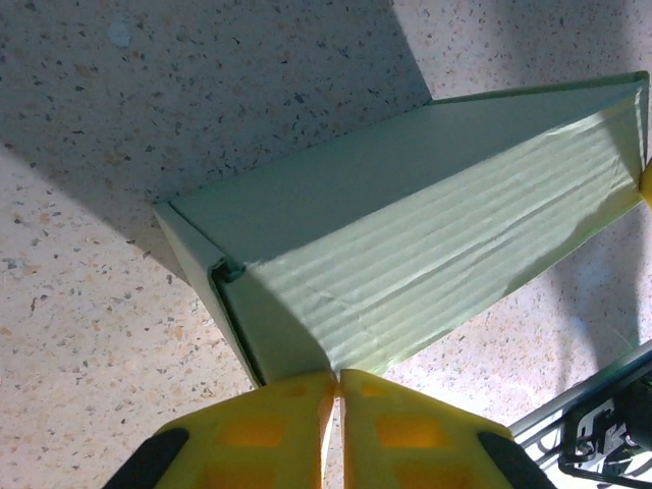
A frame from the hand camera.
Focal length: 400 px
> how far pixel 134,362 from the box at 408,234
[A] 7.2 centimetres
[B] 47.7 centimetres
[C] 25.4 centimetres
[D] 13.5 centimetres
D
> What distance separates pixel 601,196 from the camera?
[A] 12.3 centimetres
[B] 26.3 centimetres
A
> How much distance separates the camera from the box at 408,234?
[A] 92.8 centimetres
[B] 43.0 centimetres
[C] 9.3 centimetres
[D] 20.0 centimetres
C
> Compute the depth of pixel 24,97 in camera coordinates.
[A] 13.3 centimetres
[B] 8.8 centimetres
A
> Which is at less depth: pixel 43,469 or pixel 343,269?
[A] pixel 43,469
[B] pixel 343,269
B
